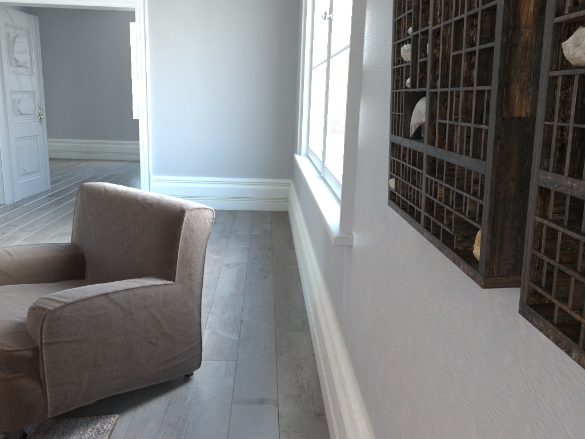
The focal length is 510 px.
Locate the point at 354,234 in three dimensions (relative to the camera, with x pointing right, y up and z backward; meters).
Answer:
(0.21, -0.06, -1.72)

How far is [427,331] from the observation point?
941 mm

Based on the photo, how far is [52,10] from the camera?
882cm

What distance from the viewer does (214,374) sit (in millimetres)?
2301

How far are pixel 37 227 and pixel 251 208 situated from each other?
83.8 inches

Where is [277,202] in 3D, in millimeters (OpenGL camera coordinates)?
(-162, 151, -5641)

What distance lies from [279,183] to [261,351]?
325cm

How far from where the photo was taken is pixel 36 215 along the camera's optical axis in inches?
199

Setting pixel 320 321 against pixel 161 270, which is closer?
pixel 161 270

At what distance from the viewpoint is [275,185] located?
562cm

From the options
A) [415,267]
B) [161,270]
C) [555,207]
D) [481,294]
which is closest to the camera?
[555,207]

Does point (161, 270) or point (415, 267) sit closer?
point (415, 267)

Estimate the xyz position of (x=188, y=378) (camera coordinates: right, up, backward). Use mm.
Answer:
(-463, -722, -2261)

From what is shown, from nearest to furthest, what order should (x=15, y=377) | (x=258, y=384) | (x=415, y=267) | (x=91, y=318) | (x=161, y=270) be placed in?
(x=415, y=267) < (x=15, y=377) < (x=91, y=318) < (x=161, y=270) < (x=258, y=384)

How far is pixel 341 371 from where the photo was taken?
1.78 m

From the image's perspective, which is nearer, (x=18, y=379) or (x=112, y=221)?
(x=18, y=379)

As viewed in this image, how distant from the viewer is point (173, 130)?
545cm

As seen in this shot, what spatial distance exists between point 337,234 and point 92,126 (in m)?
8.63

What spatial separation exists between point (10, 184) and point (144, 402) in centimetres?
448

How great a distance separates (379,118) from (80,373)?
1317mm

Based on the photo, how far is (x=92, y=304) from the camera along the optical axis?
1749 mm

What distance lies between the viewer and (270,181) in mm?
5603

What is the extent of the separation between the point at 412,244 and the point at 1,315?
4.96 ft
